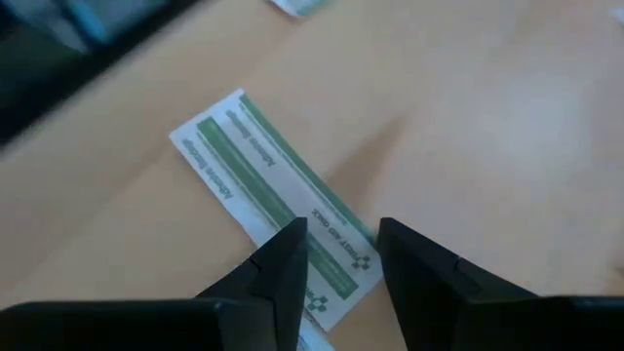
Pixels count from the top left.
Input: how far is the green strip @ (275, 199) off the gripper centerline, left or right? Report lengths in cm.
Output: 2.4 to the left
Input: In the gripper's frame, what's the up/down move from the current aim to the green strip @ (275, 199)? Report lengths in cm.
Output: 1.3 up
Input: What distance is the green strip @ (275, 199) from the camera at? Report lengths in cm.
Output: 10.1
